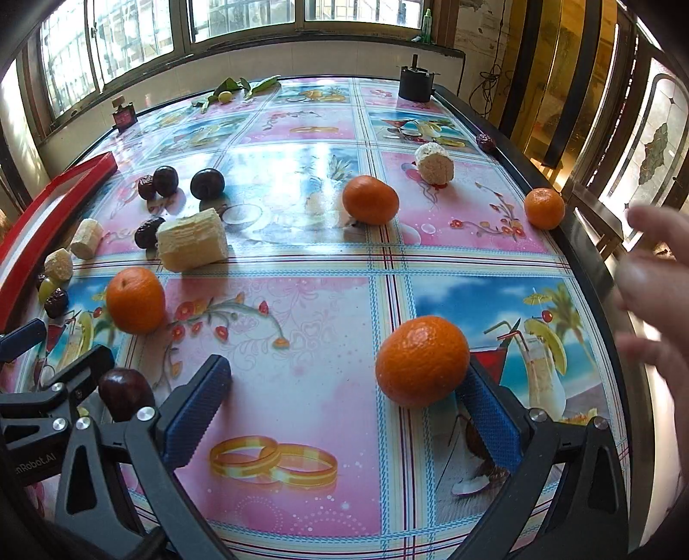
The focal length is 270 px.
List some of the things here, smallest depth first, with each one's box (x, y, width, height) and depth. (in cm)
- peeled banana piece: [157, 208, 72, 64]; 12.5 cm
- dark red grape: [134, 217, 31, 32]; 14.1 cm
- dark red grape: [190, 168, 35, 32]; 16.8 cm
- dark red grape: [137, 175, 19, 26]; 17.6 cm
- dark red grape: [152, 166, 27, 31]; 17.6 cm
- black cylindrical motor: [398, 54, 37, 49]; 33.2 cm
- green leaf: [213, 78, 29, 19]; 37.2 cm
- green leaf: [251, 75, 29, 18]; 37.9 cm

